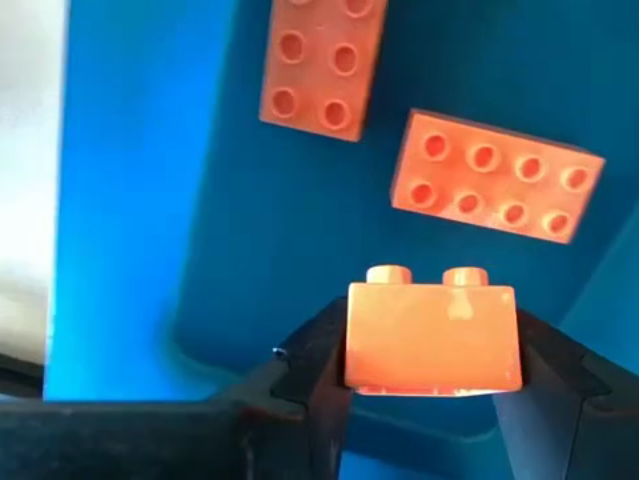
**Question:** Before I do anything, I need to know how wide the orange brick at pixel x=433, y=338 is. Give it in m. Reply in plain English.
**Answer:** In reality, the orange brick at pixel x=433, y=338 is 0.021 meters wide.

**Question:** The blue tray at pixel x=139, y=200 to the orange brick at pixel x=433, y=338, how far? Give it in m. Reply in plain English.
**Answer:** The real-world distance between the blue tray at pixel x=139, y=200 and the orange brick at pixel x=433, y=338 is approximately 0.110 meters.

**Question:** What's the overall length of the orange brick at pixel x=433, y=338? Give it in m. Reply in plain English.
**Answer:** The longest side of the orange brick at pixel x=433, y=338 is approximately 0.033 meters.

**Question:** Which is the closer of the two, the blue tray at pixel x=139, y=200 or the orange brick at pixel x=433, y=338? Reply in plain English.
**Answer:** Depth-wise, of the blue tray at pixel x=139, y=200 and the orange brick at pixel x=433, y=338, the nearer is the orange brick.

